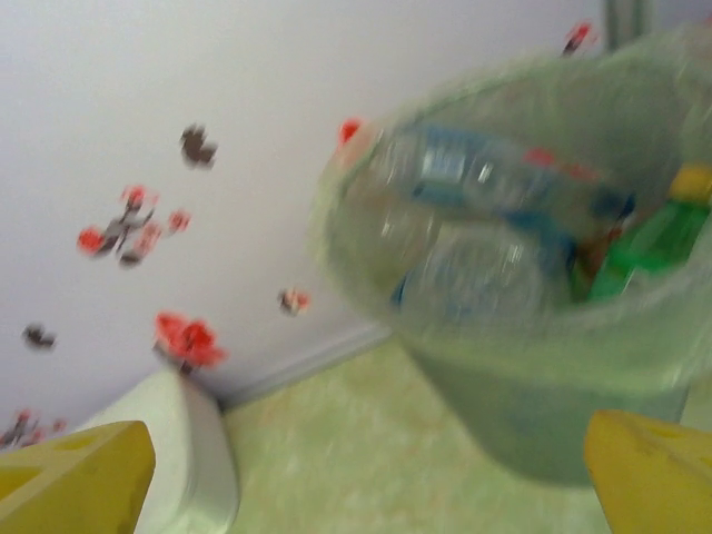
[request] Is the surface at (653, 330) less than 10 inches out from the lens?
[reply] yes
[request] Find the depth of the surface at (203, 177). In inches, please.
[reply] 17.6 inches
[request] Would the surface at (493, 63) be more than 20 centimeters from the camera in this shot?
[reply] yes
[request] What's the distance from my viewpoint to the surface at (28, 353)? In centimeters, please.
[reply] 54.3 centimeters
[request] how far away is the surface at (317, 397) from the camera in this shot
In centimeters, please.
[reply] 57.2 centimeters
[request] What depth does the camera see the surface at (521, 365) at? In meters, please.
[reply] 0.214 meters
